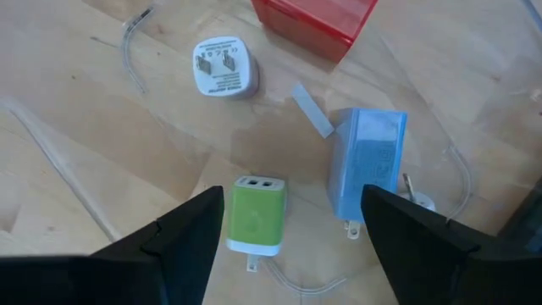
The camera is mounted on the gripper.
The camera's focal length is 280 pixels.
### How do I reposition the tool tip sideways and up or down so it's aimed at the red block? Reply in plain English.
Getting the TCP in line with the red block takes 1.0 centimeters to the right and 6.7 centimeters up.

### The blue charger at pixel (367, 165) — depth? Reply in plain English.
Along the camera's viewing axis, the blue charger at pixel (367, 165) is 13.1 centimeters out.

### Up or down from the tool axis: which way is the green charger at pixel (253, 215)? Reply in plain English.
To aim directly at the green charger at pixel (253, 215), the end effector must shift, in its own frame, down.

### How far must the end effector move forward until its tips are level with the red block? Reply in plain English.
In the gripper's forward direction, the gap from the tips to the red block measures 4.4 centimeters.

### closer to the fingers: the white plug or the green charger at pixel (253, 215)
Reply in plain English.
Of the green charger at pixel (253, 215) and the white plug, the fingertips are closer to the green charger.

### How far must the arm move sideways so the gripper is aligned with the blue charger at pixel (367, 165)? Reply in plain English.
The left/right gap between the gripper fingers and the blue charger at pixel (367, 165) measures 3.6 centimeters to the right.

